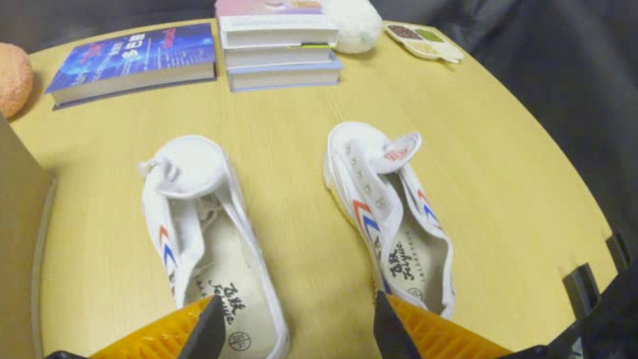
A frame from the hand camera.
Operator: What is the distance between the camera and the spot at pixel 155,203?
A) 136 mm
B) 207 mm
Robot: B
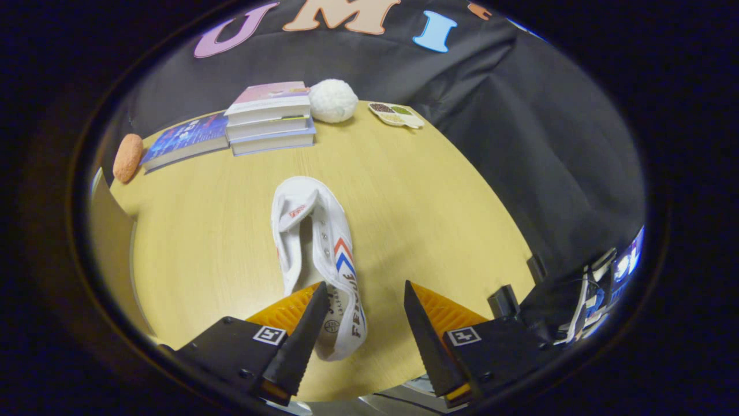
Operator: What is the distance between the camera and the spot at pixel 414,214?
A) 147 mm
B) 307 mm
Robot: B
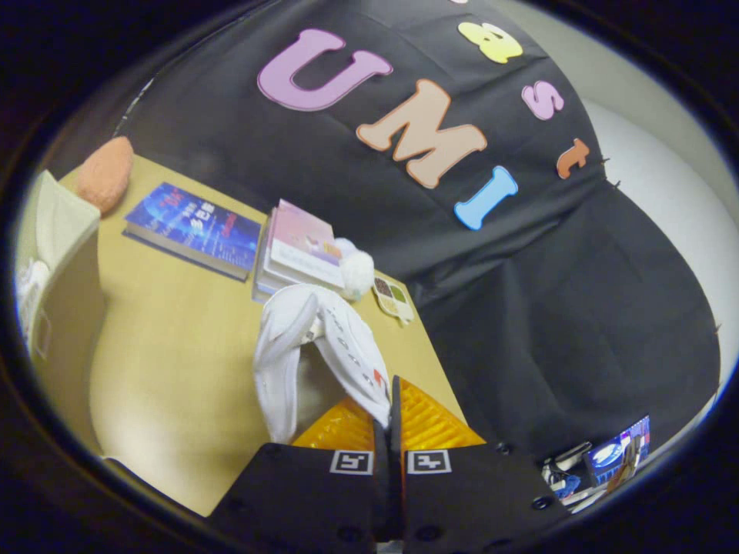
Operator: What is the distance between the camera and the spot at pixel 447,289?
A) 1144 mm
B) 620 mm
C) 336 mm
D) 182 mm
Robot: A
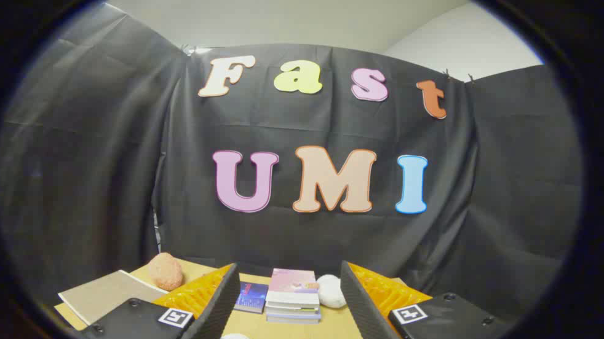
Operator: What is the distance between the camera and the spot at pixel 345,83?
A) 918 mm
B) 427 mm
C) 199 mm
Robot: A
